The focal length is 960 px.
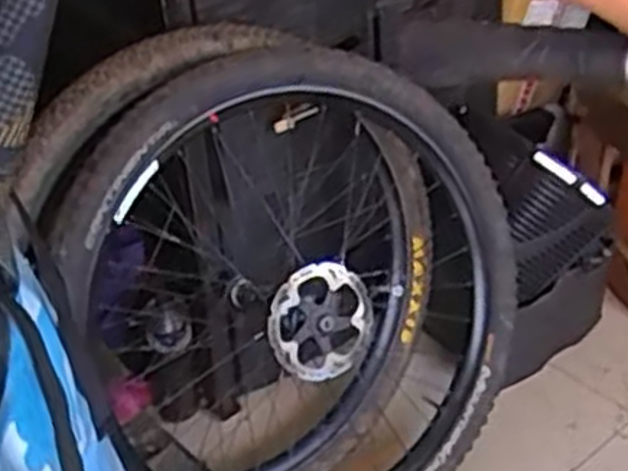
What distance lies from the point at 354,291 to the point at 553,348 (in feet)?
1.856

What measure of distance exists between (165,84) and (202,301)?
39.1cm

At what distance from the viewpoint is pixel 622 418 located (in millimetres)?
1586

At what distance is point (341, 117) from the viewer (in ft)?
4.657

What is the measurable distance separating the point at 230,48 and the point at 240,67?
0.050 metres

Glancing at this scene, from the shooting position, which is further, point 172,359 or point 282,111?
point 172,359

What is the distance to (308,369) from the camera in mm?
1274

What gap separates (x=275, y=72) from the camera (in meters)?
1.215

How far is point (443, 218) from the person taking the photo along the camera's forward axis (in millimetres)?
1483

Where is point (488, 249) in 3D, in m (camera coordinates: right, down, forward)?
(0.260, 0.020, 1.437)

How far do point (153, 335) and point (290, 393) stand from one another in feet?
0.775

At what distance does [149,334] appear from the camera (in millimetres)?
1490

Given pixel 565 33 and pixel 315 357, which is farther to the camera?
pixel 315 357

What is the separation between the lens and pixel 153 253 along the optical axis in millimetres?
1479

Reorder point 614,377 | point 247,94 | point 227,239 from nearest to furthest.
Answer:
point 247,94, point 227,239, point 614,377

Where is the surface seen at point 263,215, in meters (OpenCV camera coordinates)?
(-0.072, -0.028, 1.369)

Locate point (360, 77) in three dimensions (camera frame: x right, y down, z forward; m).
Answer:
(0.062, -0.211, 1.289)

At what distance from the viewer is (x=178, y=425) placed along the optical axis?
152.1 centimetres

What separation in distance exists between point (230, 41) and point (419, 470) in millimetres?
674

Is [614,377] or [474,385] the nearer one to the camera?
[474,385]

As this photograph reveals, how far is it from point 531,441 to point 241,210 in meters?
0.622

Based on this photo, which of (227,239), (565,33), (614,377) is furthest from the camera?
(614,377)

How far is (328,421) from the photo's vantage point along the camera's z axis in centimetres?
142.0
